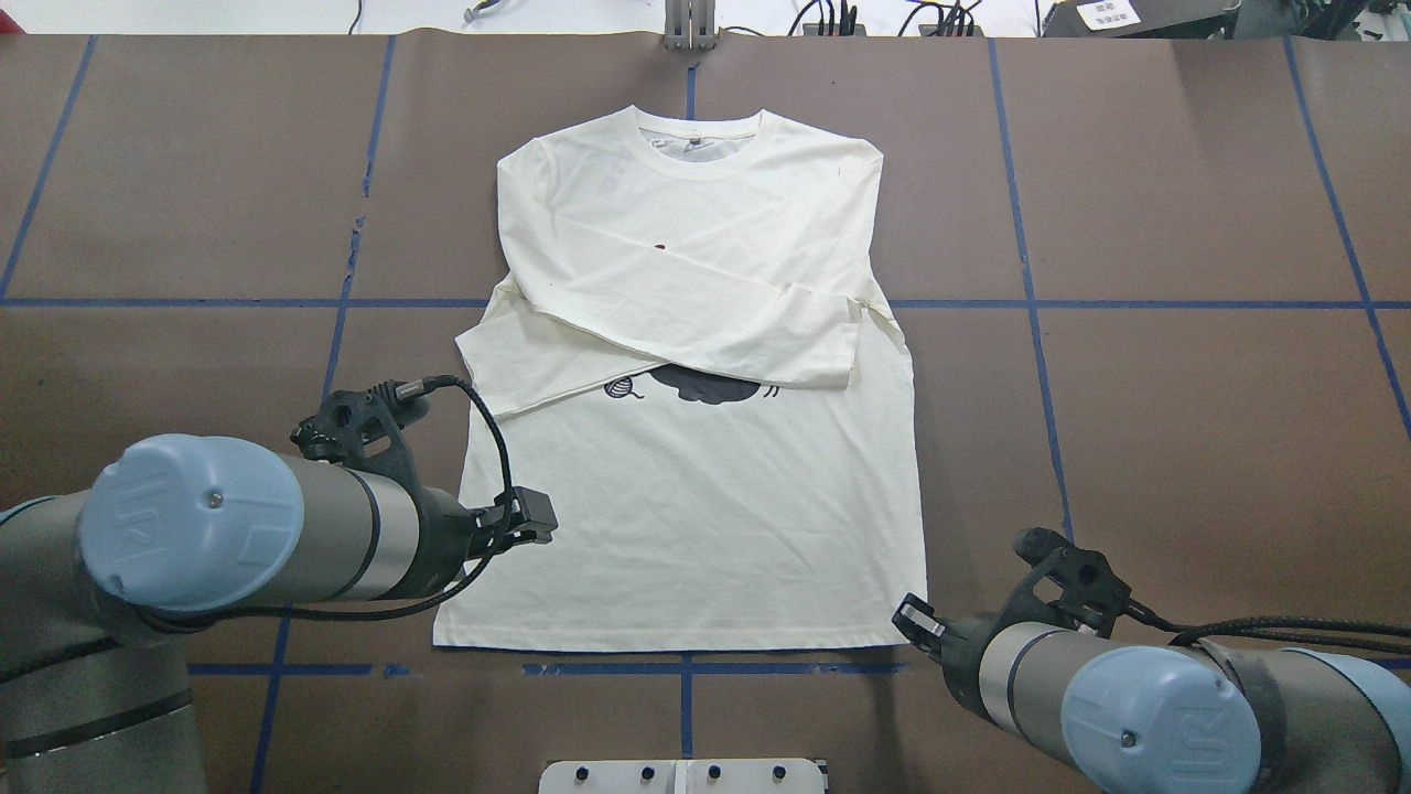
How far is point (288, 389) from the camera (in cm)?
85.7
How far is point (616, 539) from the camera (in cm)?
79.7
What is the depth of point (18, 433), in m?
0.827
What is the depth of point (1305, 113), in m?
1.013
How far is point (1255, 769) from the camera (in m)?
0.364
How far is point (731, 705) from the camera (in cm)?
74.7
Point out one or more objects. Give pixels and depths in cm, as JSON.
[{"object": "aluminium frame post", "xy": [689, 24], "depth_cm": 98.9}, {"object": "white base plate with bolts", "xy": [747, 775], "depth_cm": 71.0}]
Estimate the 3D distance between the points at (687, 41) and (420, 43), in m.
0.355
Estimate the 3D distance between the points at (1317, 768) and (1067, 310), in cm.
59.7
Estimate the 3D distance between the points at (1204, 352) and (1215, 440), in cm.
10.7
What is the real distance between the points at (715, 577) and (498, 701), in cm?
24.0
